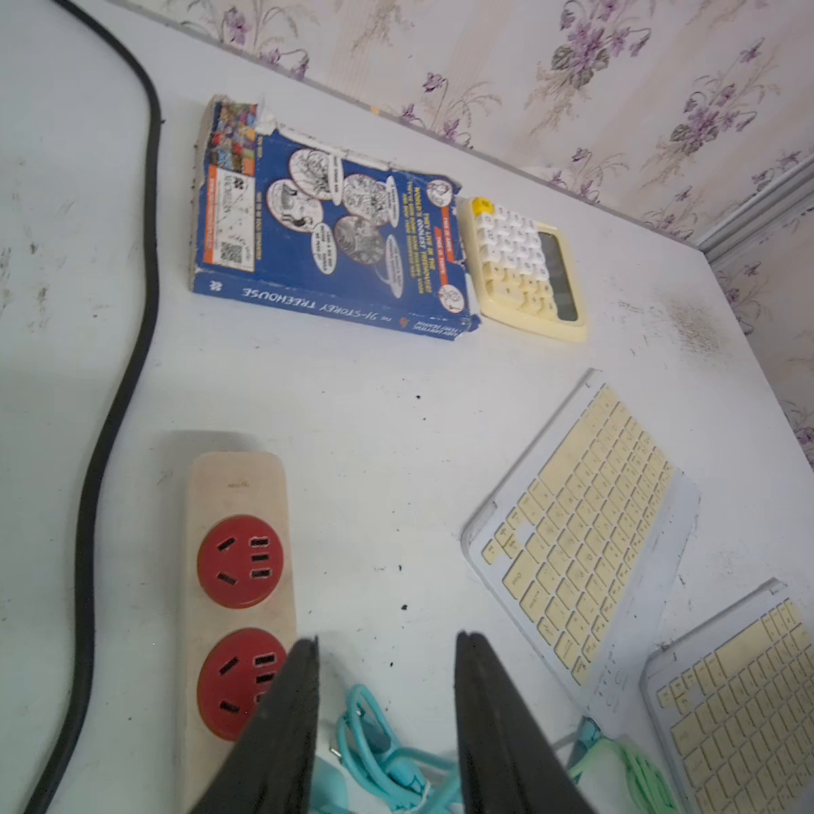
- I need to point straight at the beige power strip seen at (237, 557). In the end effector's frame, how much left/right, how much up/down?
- It's 6.8 centimetres left and 5.8 centimetres down in the gripper's frame.
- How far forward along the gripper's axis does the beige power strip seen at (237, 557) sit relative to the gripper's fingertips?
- 8.6 centimetres in the pointing direction.
